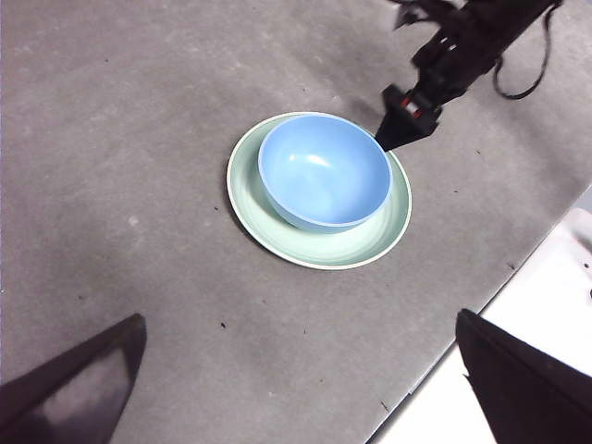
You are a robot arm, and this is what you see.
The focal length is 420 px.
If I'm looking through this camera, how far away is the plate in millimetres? It's 429 mm away.
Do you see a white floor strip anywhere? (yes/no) yes
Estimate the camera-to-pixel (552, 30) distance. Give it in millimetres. About 743 mm.
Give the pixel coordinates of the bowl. (325, 171)
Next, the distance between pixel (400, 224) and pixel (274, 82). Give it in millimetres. It's about 250 mm.
